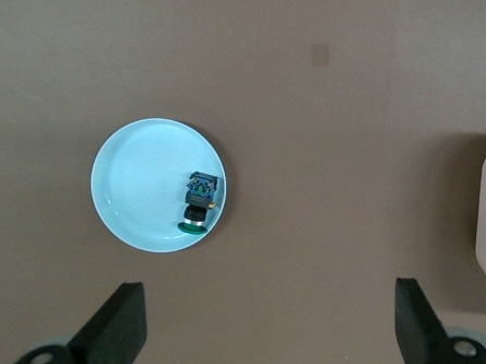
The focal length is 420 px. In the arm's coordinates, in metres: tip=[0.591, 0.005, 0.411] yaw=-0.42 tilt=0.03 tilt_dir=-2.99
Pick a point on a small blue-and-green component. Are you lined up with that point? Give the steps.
Small blue-and-green component: at (201, 199)
Where the gripper would land: (299, 141)
Error right in the image ≈ -0.129 m
Error up in the image ≈ -0.071 m
Image right, in the arm's axes = (cos(yaw), sin(yaw)) = (cos(-0.42), sin(-0.42)) = (0.913, -0.408)
Image up, in the arm's axes = (-sin(yaw), cos(yaw)) = (0.408, 0.913)
Move = error right × image right + error up × image up = -0.129 × (0.913, -0.408) + (-0.071) × (0.408, 0.913) = (-0.147, -0.012) m
New position = tip + move = (0.591, 0.005) + (-0.147, -0.012) = (0.444, -0.007) m
Length of the move = √((-0.147)² + (-0.012)²) = 0.147 m
Lined up (within 0.02 m)? 0.147 ≥ 0.02, so no
